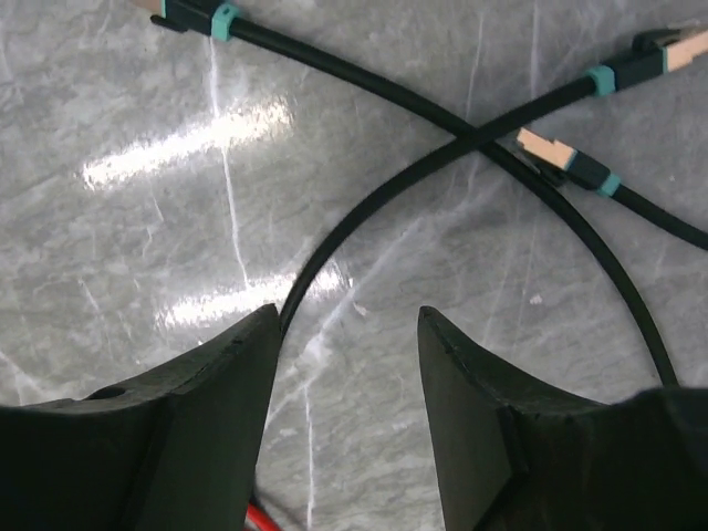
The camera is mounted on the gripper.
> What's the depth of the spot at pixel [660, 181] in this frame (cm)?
Roughly 16.6cm from the viewpoint.
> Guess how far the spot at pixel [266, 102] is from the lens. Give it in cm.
Close to 16.0cm.
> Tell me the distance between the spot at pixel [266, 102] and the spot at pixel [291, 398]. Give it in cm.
That's roughly 14.0cm.
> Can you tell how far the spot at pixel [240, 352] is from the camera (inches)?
4.1in or so.
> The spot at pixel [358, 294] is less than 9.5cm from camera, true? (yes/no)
No.
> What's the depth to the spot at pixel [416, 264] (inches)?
About 7.3in from the camera.
